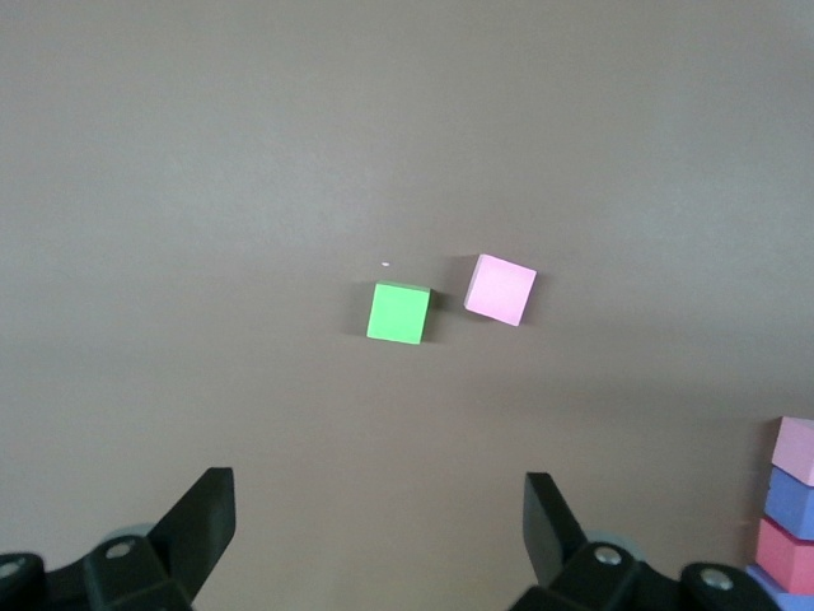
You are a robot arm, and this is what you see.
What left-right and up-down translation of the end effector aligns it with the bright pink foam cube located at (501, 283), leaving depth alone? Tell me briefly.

108 mm right and 59 mm up.

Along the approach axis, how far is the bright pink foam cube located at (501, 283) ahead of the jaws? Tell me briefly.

Estimated 377 mm.

